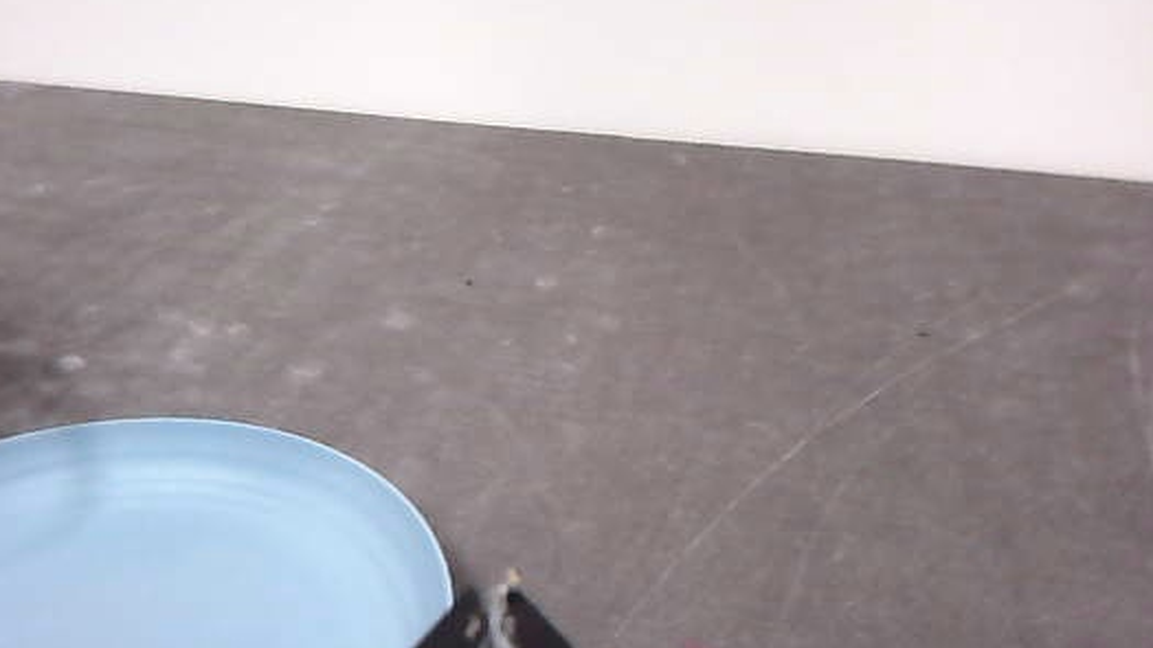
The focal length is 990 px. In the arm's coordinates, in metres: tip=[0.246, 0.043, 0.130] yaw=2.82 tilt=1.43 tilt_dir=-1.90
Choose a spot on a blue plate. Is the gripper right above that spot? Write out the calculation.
Blue plate: at (80, 622)
Going straight down, the gripper lands: below the picture
Offset right in the picture ≈ -0.114 m
Offset up in the picture ≈ 0.127 m
Picture right, in the arm's axes = (cos(yaw), sin(yaw)) = (cos(2.82), sin(2.82)) = (-0.949, 0.316)
Picture up, in the arm's axes = (-sin(yaw), cos(yaw)) = (-0.316, -0.949)
Move = offset right * picture right + offset up * picture up = -0.114 * (-0.949, 0.316) + 0.127 * (-0.316, -0.949) = (0.068, -0.157) m
Goal = tip + move = (0.246, 0.043) + (0.068, -0.157) = (0.314, -0.114) m
Length of the move = sqrt(0.068^2 + (-0.157)^2) = 0.171 m
Lined up (within 0.02 m)? 0.171 >= 0.02, so no
